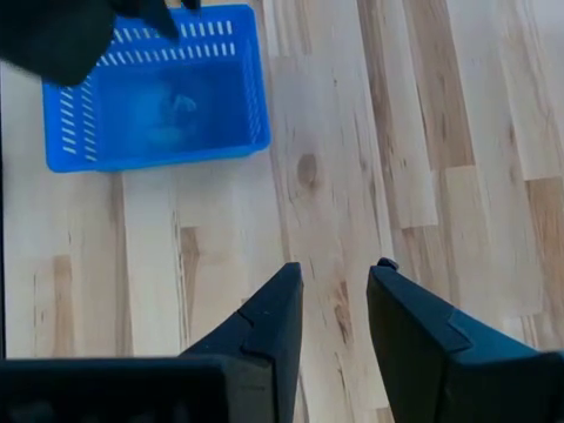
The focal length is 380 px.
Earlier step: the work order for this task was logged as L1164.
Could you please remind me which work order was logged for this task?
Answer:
Work order L1164.
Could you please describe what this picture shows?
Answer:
The picture shows a blue plastic basket with slotted sides on a light wooden surface, with dark gripper fingers at the bottom and a blurry dark shape at the top left.
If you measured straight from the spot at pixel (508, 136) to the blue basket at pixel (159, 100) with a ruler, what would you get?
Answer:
About 12.4 inches
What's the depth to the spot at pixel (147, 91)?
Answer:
About 13.0 inches
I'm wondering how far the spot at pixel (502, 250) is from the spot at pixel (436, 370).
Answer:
About 12.3 inches
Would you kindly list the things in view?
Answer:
A blue basket, a wooden surface, dark gripper fingers and a blurry dark shape are in view.
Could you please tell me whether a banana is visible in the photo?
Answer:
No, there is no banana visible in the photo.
